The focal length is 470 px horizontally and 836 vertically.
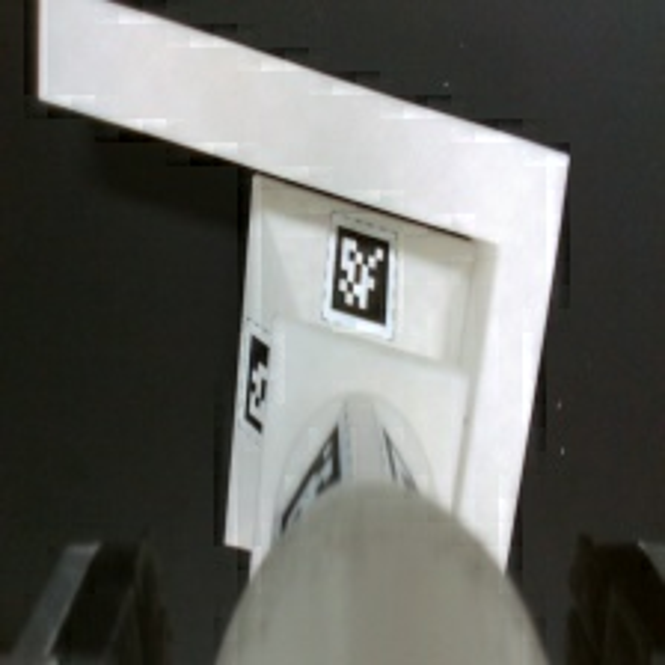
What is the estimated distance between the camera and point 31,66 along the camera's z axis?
0.573 ft

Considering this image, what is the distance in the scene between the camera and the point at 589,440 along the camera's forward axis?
20.0 centimetres

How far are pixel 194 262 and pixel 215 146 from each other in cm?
4.3

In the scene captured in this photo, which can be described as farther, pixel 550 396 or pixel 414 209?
pixel 550 396

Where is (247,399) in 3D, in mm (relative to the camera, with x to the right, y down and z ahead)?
(-35, 16, 183)

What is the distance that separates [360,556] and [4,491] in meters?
0.194

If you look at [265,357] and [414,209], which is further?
[265,357]

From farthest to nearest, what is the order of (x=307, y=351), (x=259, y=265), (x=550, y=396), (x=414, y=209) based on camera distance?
(x=550, y=396) > (x=259, y=265) > (x=414, y=209) > (x=307, y=351)

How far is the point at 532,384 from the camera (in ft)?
0.539

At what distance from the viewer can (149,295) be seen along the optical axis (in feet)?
0.614

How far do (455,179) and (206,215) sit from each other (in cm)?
9.5

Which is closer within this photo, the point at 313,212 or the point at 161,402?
the point at 313,212

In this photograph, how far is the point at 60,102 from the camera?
0.148m

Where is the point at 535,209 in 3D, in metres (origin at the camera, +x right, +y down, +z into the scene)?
(0.066, -0.022, 0.156)

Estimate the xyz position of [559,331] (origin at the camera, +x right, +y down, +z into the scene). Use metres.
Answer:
(0.091, 0.001, 0.193)

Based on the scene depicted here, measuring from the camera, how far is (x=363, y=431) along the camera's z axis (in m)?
0.110

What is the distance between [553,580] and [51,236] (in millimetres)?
224

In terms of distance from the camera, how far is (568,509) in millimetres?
204

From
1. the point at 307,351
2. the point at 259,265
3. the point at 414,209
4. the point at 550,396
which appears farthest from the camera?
the point at 550,396

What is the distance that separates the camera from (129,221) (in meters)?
0.183

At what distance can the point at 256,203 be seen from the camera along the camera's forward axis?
0.174 m

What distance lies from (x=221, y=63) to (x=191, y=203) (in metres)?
0.045

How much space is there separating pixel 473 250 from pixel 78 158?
15.1cm
